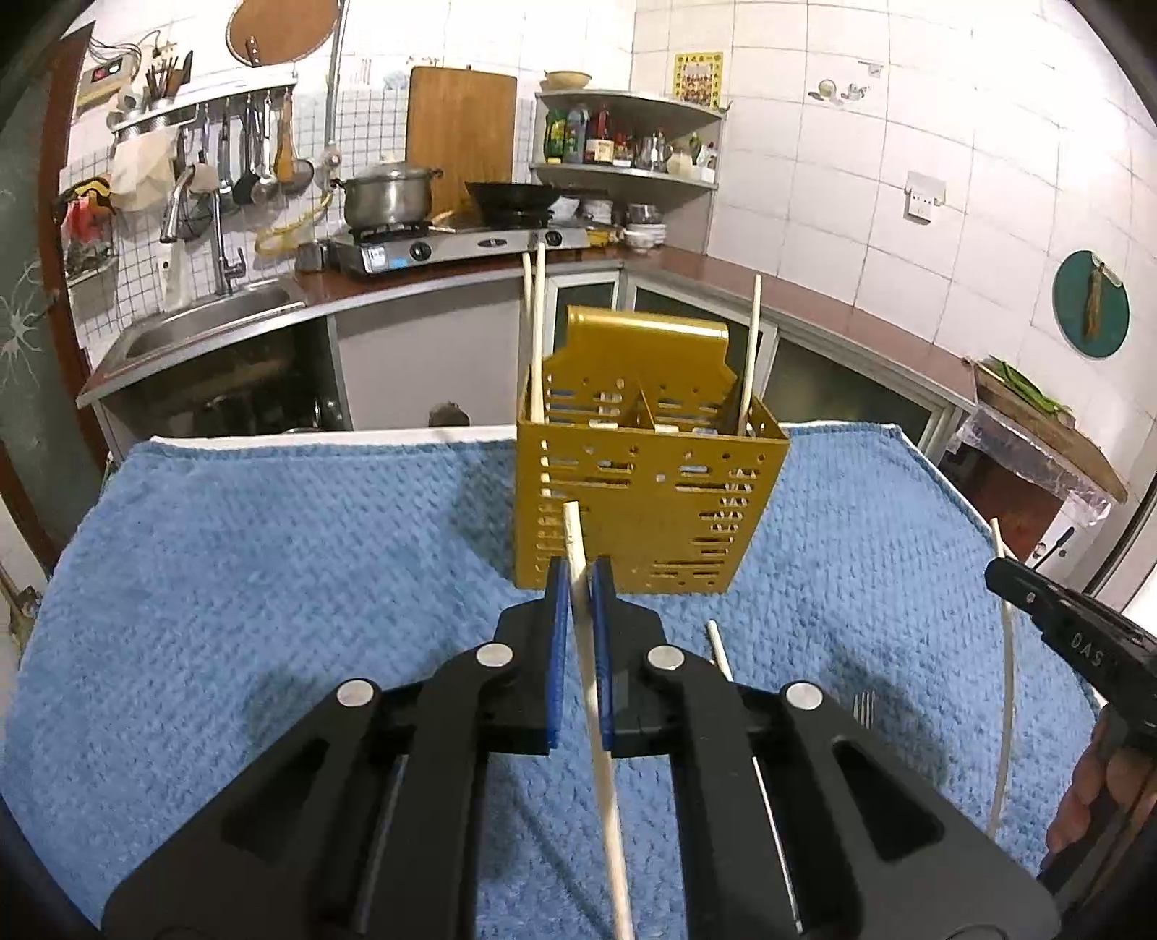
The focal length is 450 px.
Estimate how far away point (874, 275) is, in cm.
120.9
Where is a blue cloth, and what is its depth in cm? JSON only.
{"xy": [223, 586], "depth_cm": 24.4}
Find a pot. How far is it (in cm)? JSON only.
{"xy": [387, 194], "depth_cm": 90.2}
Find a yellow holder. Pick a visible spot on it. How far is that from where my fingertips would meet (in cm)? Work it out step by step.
Where the fingertips would meet: at (577, 578), depth ≈ 13.1 cm
Yellow holder: at (636, 439), depth ≈ 22.7 cm
Ahead = object depth - fingertip depth = 22.7 - 13.1 = 9.6 cm
Right of the fingertips ≈ 3.0 cm
Down from the fingertips ≈ -4.6 cm
Distance = √(ahead² + right² + down²) = √(9.6² + 3.0² + (-4.6)²) = 11.1 cm
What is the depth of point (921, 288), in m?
1.090
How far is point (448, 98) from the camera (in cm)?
111.6
